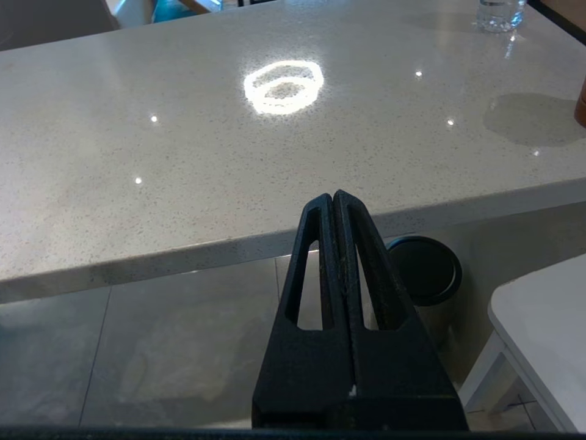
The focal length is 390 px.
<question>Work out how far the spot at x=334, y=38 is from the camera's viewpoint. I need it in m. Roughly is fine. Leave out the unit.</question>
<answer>0.62</answer>
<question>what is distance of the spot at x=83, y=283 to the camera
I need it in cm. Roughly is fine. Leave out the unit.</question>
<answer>39</answer>
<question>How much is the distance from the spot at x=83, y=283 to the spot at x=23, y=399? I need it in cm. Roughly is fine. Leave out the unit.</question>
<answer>102</answer>
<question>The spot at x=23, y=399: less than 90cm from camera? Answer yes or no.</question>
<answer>no</answer>
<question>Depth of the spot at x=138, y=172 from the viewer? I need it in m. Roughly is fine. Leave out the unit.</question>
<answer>0.46</answer>
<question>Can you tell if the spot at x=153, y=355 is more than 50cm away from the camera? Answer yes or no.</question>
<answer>yes</answer>
